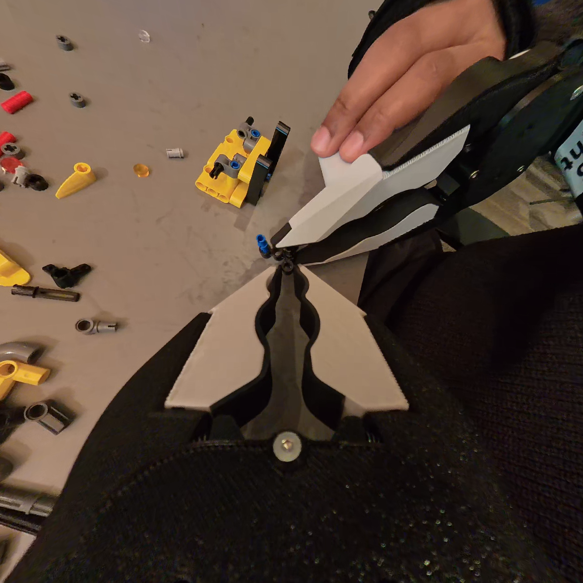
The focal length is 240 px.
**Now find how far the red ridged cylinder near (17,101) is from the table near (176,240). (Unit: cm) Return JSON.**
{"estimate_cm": 11.1}

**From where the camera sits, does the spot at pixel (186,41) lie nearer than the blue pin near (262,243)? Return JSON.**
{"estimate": false}

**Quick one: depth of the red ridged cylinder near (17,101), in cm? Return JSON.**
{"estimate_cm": 13.5}

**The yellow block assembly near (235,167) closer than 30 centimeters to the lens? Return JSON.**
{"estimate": true}

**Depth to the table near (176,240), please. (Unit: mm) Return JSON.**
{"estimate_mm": 148}

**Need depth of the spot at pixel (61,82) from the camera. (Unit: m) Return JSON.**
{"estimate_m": 0.151}

